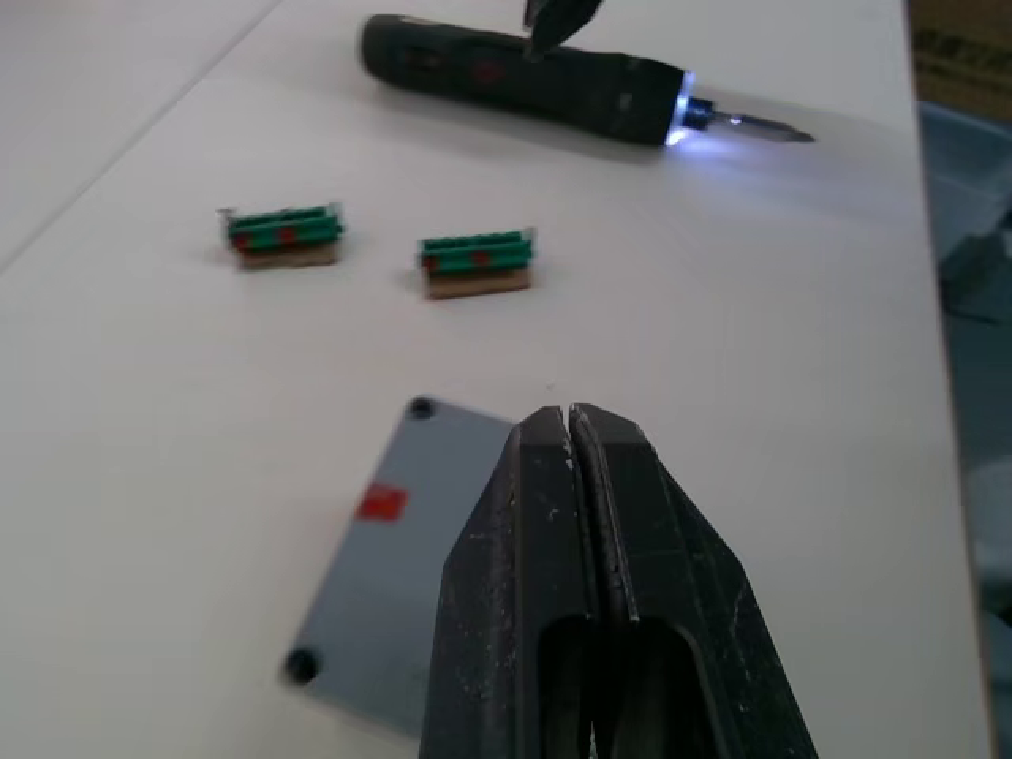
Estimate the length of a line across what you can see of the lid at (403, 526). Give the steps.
Actual size ~ 7.6 cm
Opposite edges: (349, 710), (440, 402)
Size in pixels = sqrt((440 - 349)**2 + (710 - 402)**2) = 321 px
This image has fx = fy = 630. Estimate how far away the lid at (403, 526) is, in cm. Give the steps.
Distance from the camera = focal length * actual size / size in pixels = 630 * 7.6 / 321 = 14.9 cm
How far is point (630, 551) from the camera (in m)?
0.064
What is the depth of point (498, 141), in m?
0.326
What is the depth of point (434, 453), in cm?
16.2
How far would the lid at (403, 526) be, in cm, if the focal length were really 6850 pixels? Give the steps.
Distance from the camera = focal length * actual size / size in pixels = 6850 * 7.6 / 321 = 162.2 cm
